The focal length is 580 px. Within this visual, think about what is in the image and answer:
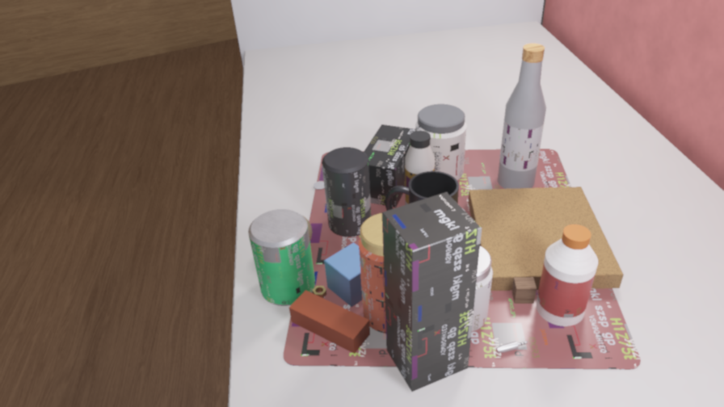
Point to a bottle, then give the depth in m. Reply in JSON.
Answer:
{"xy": [524, 123], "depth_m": 0.868}

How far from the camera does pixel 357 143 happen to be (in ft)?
3.57

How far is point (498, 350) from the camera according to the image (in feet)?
2.25

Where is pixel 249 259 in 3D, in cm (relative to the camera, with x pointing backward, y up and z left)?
(-84.5, -8.1, 16.3)

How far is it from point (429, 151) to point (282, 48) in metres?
0.75

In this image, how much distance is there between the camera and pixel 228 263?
5.738 feet

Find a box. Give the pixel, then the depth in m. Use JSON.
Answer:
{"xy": [387, 161], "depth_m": 0.896}

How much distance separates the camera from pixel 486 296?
2.253ft

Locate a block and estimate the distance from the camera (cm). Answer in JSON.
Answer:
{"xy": [345, 274], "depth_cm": 73.6}

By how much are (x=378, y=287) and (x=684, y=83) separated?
28.24 inches

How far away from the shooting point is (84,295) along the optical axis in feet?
5.48

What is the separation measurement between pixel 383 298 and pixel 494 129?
54.2 centimetres

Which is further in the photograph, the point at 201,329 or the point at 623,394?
the point at 201,329

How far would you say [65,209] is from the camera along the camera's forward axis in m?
2.01

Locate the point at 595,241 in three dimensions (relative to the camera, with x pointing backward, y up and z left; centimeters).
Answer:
(-79.9, -5.3, -32.0)

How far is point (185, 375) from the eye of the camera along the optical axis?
143.4 centimetres

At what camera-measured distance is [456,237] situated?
540 mm

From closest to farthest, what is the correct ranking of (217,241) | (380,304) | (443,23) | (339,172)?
1. (380,304)
2. (339,172)
3. (443,23)
4. (217,241)

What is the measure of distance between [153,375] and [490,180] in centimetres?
97.9

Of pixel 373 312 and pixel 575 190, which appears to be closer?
pixel 373 312
